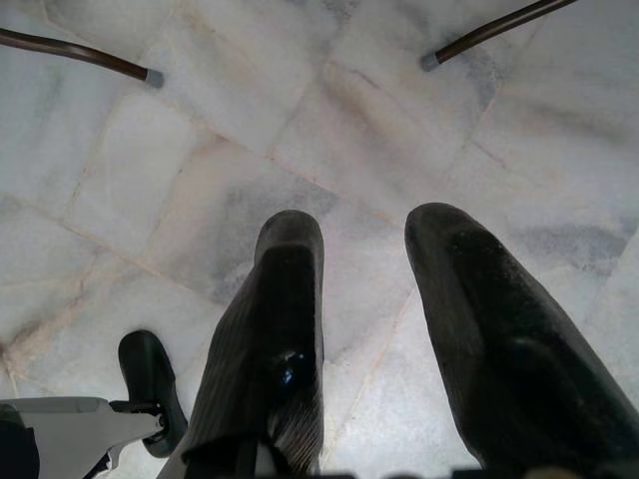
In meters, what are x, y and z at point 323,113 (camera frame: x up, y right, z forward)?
(0.207, 0.008, 0.682)

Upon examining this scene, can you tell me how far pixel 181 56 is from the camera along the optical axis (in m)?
0.686

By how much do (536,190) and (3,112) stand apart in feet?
2.999

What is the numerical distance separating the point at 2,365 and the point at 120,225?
28.7 centimetres

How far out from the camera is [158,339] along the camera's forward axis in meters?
0.643

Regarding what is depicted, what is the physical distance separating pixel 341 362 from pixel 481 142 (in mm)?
440

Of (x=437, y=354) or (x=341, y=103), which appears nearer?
(x=437, y=354)

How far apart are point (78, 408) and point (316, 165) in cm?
46.4

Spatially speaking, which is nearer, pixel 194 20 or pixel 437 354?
pixel 437 354

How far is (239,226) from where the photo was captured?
66.2 cm

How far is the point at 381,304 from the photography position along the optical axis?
2.159 feet

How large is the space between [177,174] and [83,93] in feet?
0.709

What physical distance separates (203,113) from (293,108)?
15.2cm

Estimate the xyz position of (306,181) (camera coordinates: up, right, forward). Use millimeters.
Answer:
(90, -22, 671)

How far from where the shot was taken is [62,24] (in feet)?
2.270

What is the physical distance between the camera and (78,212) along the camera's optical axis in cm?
65.9

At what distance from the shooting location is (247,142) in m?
0.674

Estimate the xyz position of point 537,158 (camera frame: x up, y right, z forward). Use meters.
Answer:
(0.132, 0.376, 0.688)

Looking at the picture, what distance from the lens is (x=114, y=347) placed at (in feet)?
2.103

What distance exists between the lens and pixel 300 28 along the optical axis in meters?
0.695
